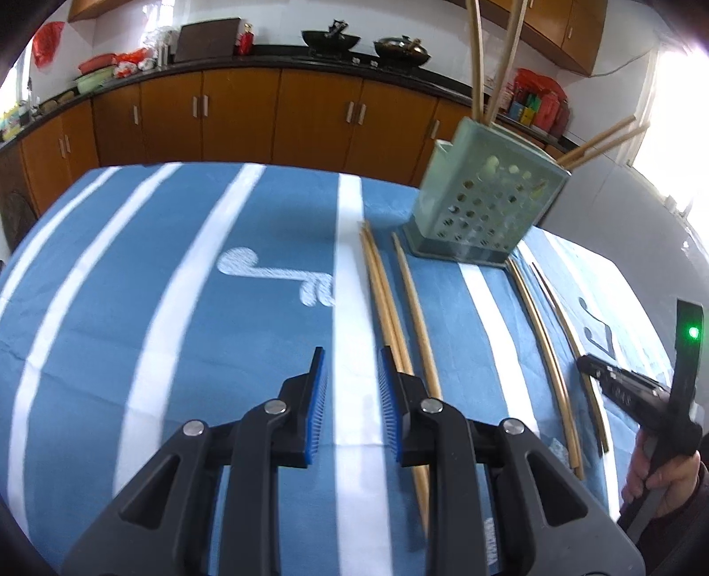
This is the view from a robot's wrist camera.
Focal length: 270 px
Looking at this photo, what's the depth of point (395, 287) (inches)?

9.1 in

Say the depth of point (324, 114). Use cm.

108.9 cm

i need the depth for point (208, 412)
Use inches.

5.1 in

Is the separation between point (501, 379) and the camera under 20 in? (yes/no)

Yes

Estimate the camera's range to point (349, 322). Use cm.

19.6 cm

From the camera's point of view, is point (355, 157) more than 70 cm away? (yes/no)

Yes

